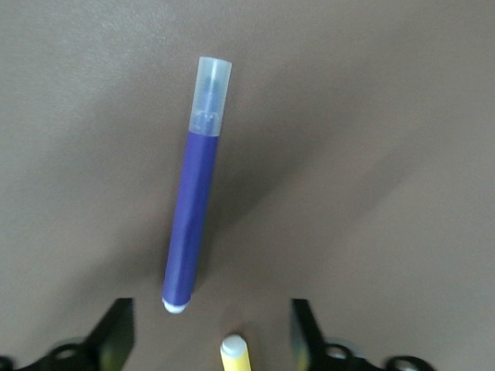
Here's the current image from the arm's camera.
Is the gripper's aim off the yellow pen seen at 238,369 by no more than 2 centimeters? Reply YES or NO. -> NO
Report the horizontal and vertical correction that brings the gripper in line with the purple pen seen at 195,202. Answer in cm. Round it. -> left: 1 centimeter, up: 5 centimeters
How far to go forward till I'm level with the yellow pen seen at 238,369 in cm? Round it. -> 4 centimeters
Suppose you drive the end effector forward by 3.7 centimeters. Would you still come up short of the purple pen seen at 195,202? Reply YES or NO. -> NO
